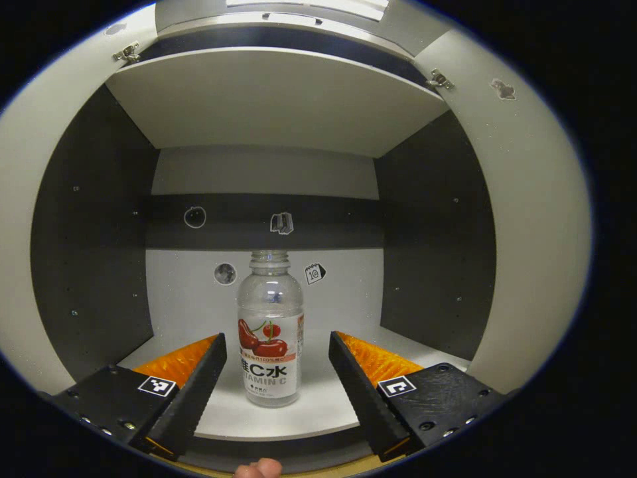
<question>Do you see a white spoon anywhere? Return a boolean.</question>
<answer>False</answer>
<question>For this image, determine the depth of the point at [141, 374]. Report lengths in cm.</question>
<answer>5 cm.</answer>
